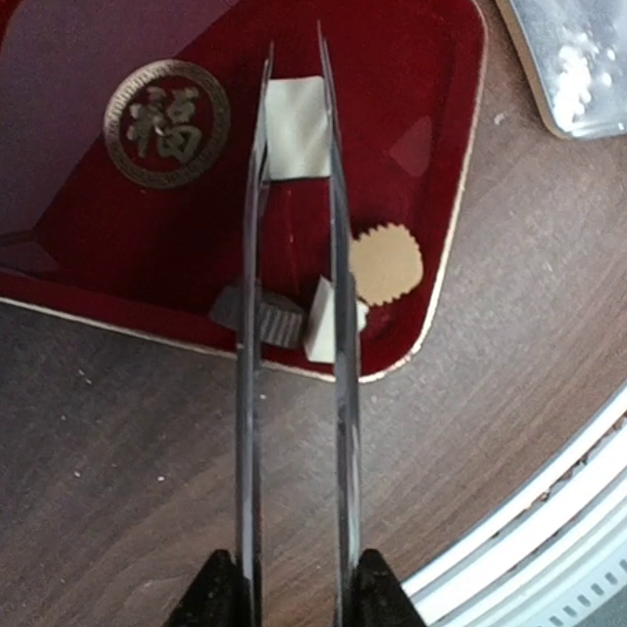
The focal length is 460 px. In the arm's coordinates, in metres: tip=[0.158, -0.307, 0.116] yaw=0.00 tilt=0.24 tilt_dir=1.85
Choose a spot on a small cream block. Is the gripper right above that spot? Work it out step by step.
Small cream block: pixel (297, 124)
Where the gripper would land: (312, 406)
Error right in the picture ≈ -0.005 m
Error up in the picture ≈ 0.110 m
Picture right, in the arm's axes = (cos(yaw), sin(yaw)) = (cos(0.00), sin(0.00)) = (1.000, 0.000)
Picture up, in the arm's axes = (-sin(yaw), cos(yaw)) = (0.000, 1.000)
Move = error right * picture right + error up * picture up = -0.005 * (1.000, 0.000) + 0.110 * (0.000, 1.000) = (-0.005, 0.110) m
Goal = tip + move = (0.158, -0.307) + (-0.005, 0.110) = (0.153, -0.197) m
Distance to move = sqrt((-0.005)^2 + 0.110^2) = 0.110 m
Lined up (within 0.02 m)? 0.110 >= 0.02, so no
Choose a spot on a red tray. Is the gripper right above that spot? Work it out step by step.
Red tray: pixel (35, 222)
Where the gripper would land: (312, 406)
Error right in the picture ≈ -0.127 m
Error up in the picture ≈ 0.083 m
Picture right, in the arm's axes = (cos(yaw), sin(yaw)) = (cos(0.00), sin(0.00)) = (1.000, 0.000)
Picture up, in the arm's axes = (-sin(yaw), cos(yaw)) = (0.000, 1.000)
Move = error right * picture right + error up * picture up = -0.127 * (1.000, 0.000) + 0.083 * (0.000, 1.000) = (-0.127, 0.083) m
Goal = tip + move = (0.158, -0.307) + (-0.127, 0.083) = (0.031, -0.224) m
Distance to move = sqrt((-0.127)^2 + 0.083^2) = 0.152 m
Lined up (within 0.02 m)? 0.152 >= 0.02, so no
